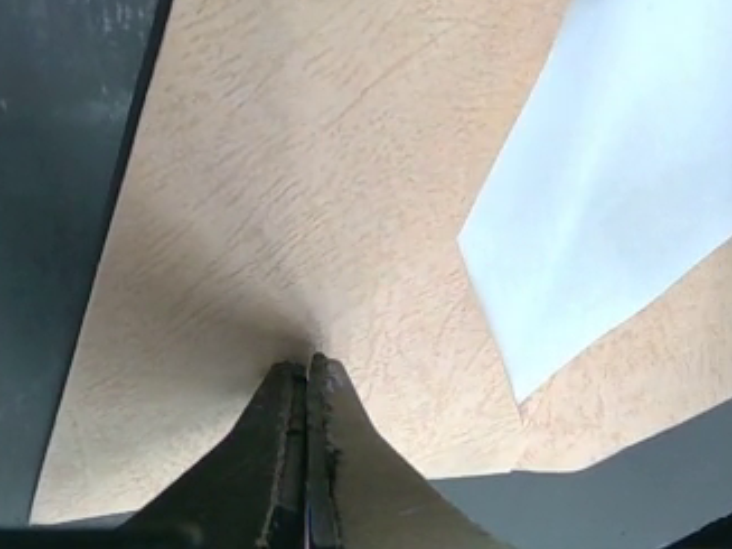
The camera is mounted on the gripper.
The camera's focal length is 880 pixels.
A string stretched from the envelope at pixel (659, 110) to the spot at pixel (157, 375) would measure 99 mm.
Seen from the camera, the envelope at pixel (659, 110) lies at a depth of 160 mm.
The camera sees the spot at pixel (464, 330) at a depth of 168 mm.
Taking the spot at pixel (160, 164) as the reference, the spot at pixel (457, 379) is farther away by 62 mm.
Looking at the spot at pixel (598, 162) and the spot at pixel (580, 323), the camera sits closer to the spot at pixel (598, 162).
